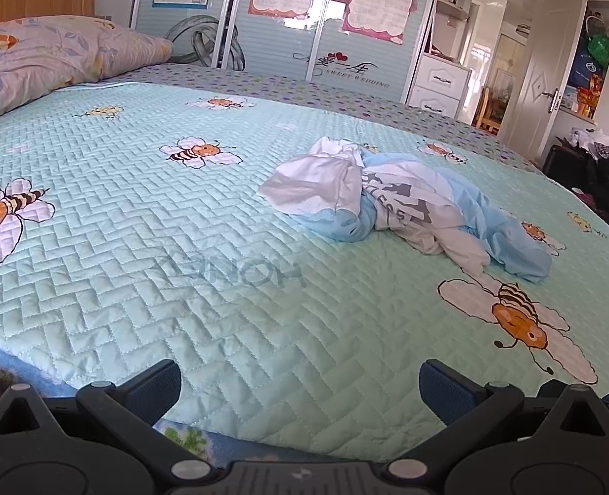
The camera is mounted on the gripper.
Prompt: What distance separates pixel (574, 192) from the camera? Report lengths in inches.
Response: about 64.1 in

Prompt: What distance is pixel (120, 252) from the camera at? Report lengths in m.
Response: about 0.299 m

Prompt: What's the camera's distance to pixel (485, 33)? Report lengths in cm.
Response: about 321.6 cm

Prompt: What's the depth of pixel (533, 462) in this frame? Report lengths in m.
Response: about 0.052 m

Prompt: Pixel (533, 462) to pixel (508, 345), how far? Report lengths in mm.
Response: about 287 mm

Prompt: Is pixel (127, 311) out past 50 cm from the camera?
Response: no

